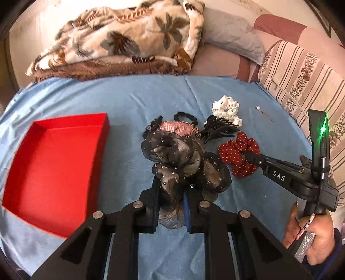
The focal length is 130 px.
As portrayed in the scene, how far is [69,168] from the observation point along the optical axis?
0.609 ft

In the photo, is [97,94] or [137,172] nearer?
[137,172]

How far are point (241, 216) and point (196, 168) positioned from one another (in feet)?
0.170

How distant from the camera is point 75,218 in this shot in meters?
0.138

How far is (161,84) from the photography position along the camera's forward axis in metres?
0.407

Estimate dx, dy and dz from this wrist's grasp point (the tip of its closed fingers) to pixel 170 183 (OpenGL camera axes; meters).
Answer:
(-0.001, 0.006, 0.036)

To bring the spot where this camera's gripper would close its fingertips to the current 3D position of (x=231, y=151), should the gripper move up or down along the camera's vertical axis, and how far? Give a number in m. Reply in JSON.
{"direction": "up", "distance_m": 0.022}

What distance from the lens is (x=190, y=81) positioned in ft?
1.478

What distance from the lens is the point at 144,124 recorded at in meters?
0.281

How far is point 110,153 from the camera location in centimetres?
22.6

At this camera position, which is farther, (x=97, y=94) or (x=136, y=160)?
(x=97, y=94)

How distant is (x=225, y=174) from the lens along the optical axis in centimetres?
11.3

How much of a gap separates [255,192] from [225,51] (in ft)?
1.933

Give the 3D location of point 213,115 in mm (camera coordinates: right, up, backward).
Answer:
(86, 59, -263)

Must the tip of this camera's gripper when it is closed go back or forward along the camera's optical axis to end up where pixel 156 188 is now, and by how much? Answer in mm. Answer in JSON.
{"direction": "back", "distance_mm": 34}

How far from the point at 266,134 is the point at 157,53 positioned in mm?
469

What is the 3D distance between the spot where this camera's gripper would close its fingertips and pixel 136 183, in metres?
0.091

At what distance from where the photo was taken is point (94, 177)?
0.549 ft

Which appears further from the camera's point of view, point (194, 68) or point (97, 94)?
point (194, 68)

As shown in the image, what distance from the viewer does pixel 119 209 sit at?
0.165 metres

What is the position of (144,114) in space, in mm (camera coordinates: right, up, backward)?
(-63, 70, -301)

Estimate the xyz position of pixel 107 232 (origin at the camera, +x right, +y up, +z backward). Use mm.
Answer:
(-40, -55, -62)

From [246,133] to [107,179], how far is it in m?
0.329

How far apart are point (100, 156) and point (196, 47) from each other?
0.477 meters

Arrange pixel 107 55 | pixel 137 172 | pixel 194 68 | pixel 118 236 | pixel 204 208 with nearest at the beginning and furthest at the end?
pixel 118 236 → pixel 204 208 → pixel 137 172 → pixel 107 55 → pixel 194 68

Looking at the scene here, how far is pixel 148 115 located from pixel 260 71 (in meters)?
0.651

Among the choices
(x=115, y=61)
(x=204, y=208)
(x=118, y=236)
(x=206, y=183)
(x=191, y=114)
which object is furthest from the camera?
(x=115, y=61)
